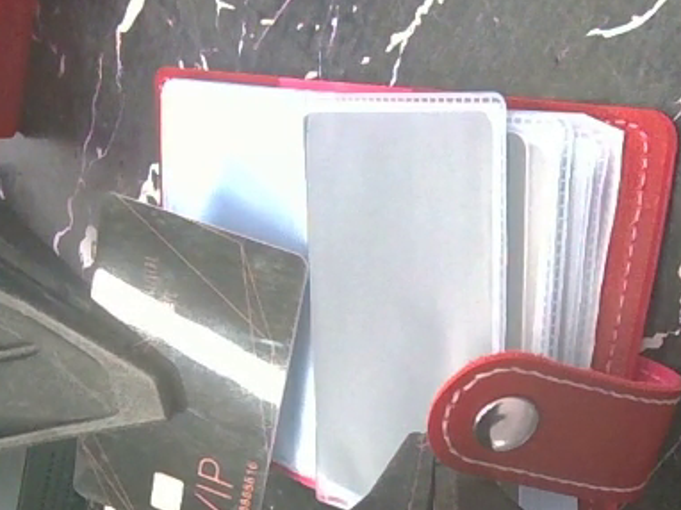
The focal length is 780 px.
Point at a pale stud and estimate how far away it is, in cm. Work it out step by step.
Position in the image: (525, 425)
Endpoints: (476, 436), (537, 410)
Size in the image = √((537 - 476)² + (436 - 410)²) = 66 px
Real size ≈ 1.0 cm
Distance = focal length · real size / size in the image = 780 · 1.0 / 66 = 11.8 cm
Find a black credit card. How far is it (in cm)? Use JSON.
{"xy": [204, 446], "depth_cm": 19.7}
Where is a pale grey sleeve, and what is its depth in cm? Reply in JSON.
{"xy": [403, 268], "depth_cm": 15.2}
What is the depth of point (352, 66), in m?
0.17
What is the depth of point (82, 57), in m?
0.26
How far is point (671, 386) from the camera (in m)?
0.13
